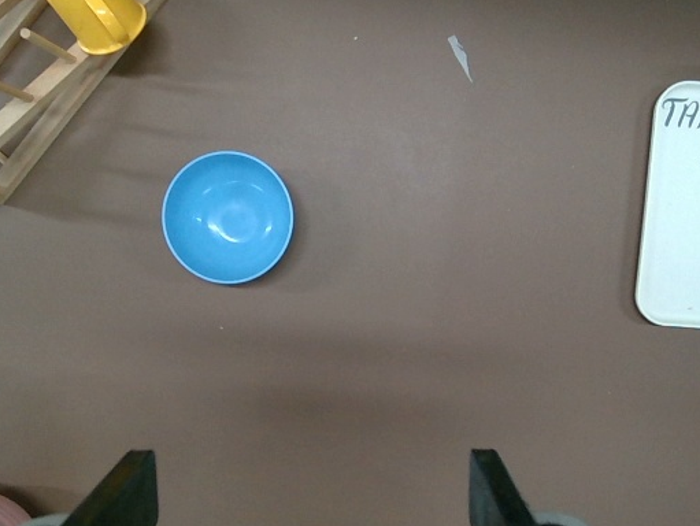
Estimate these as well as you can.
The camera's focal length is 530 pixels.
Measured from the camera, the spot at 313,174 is 58.6 cm away.
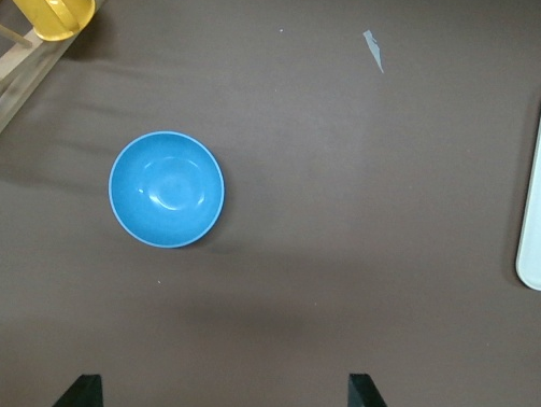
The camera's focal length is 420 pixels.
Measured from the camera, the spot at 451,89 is 53.0 cm away.
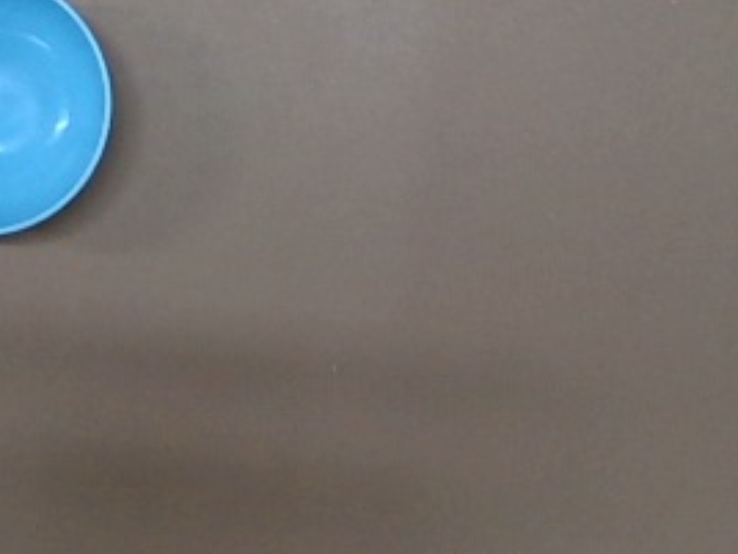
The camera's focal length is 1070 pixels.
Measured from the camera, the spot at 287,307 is 59.6 cm away.
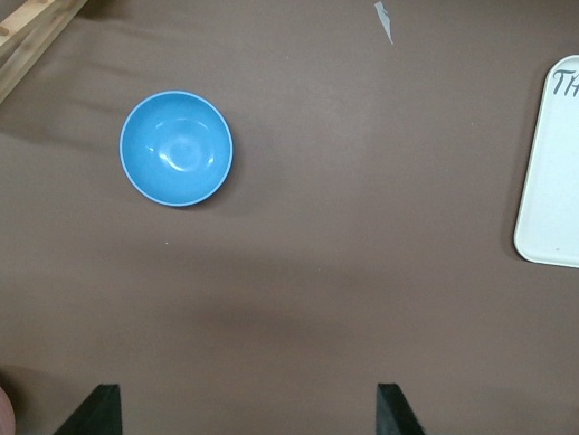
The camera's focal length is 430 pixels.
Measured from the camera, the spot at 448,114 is 56.4 cm away.
